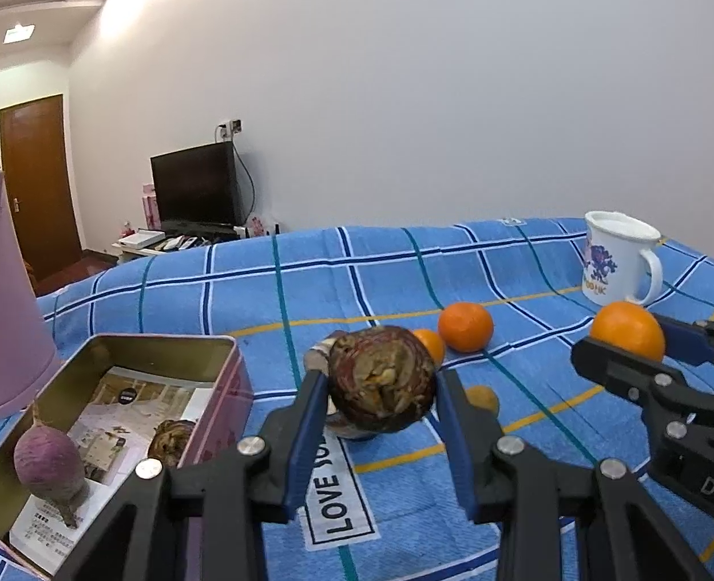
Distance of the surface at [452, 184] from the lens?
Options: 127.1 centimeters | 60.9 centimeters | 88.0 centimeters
127.1 centimeters
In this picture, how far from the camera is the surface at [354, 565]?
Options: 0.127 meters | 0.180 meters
0.127 meters
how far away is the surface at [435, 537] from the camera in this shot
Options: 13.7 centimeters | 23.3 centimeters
13.7 centimeters
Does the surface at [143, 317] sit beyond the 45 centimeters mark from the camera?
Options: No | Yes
No
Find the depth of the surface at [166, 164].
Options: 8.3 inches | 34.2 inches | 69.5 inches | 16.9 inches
69.5 inches
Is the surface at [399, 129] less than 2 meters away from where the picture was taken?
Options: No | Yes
Yes
